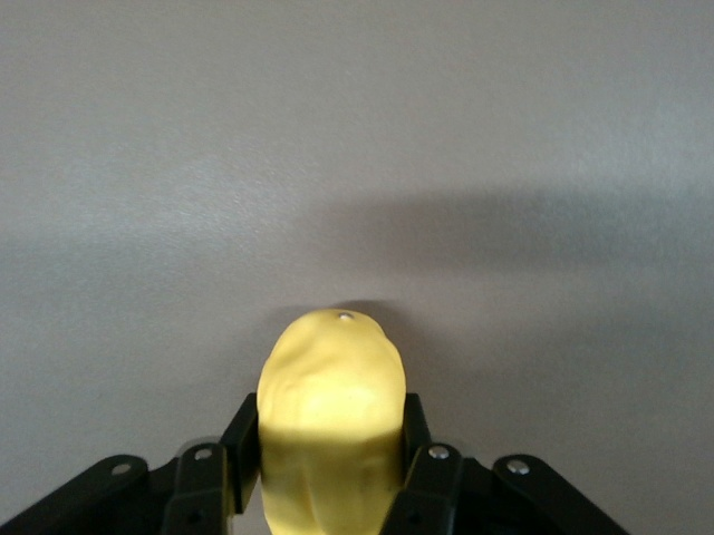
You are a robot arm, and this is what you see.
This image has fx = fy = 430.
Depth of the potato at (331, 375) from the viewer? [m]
0.135 m.
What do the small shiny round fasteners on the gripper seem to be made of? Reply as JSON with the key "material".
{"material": "metal"}
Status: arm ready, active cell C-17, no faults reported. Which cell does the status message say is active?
Cell C-17
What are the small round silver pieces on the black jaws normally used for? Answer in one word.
Fastening
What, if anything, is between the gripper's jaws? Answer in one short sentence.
A smooth, rounded yellow object is between the jaws.
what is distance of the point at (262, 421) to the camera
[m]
0.139 m.
